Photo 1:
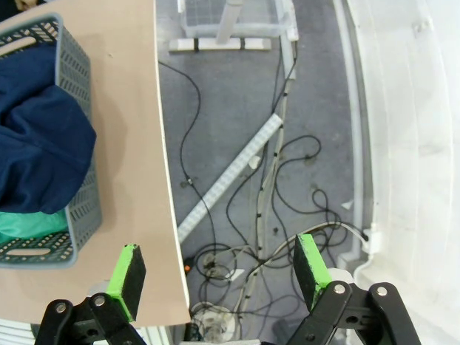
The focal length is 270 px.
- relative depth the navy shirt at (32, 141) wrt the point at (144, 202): -7in
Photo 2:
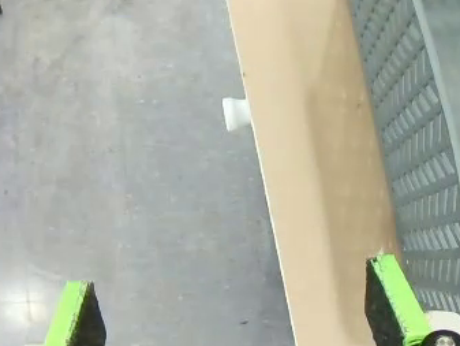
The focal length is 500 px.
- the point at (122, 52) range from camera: 50in
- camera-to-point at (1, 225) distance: 48in
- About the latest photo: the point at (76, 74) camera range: 50in
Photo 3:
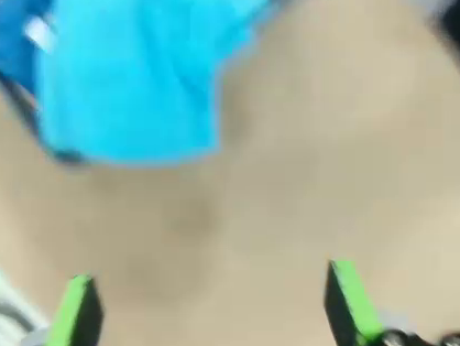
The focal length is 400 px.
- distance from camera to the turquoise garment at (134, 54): 10in
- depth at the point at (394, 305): 19in
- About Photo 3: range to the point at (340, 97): 17in
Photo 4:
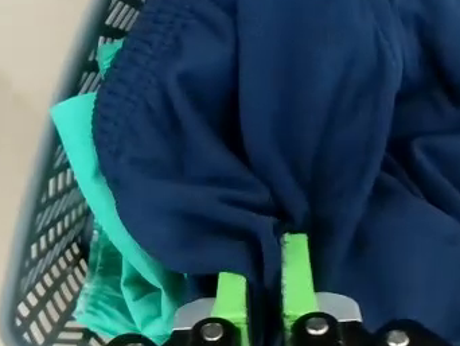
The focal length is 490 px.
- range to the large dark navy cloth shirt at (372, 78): 5in
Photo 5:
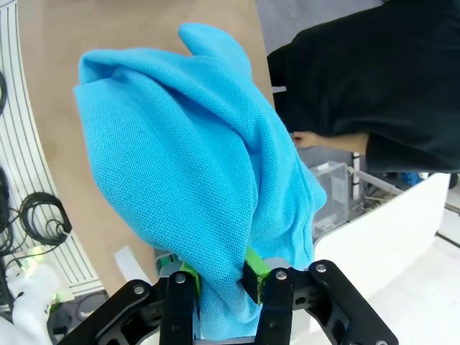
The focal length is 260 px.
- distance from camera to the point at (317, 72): 25in
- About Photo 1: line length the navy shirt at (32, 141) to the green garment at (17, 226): 5in
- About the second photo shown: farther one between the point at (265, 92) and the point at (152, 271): the point at (152, 271)
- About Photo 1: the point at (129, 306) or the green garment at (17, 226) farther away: the green garment at (17, 226)
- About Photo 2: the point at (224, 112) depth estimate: 49in
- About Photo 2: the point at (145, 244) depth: 47in
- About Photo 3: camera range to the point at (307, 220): 18in
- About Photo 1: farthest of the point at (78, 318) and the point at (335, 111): the point at (335, 111)
